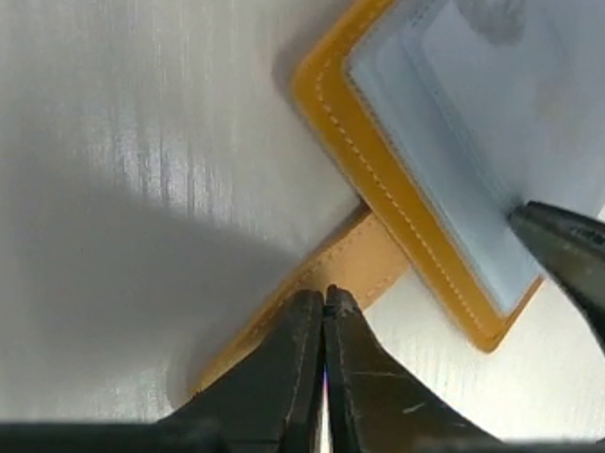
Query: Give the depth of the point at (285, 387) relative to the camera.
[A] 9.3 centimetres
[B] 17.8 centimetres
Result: [A]
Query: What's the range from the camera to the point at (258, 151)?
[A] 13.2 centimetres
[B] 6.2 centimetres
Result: [A]
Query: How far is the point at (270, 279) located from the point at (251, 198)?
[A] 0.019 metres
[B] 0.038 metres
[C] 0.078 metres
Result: [A]
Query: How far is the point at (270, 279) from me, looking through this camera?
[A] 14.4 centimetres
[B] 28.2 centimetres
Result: [A]
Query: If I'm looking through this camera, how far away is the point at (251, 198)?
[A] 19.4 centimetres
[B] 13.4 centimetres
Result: [B]
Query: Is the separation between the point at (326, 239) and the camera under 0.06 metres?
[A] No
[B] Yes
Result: [A]
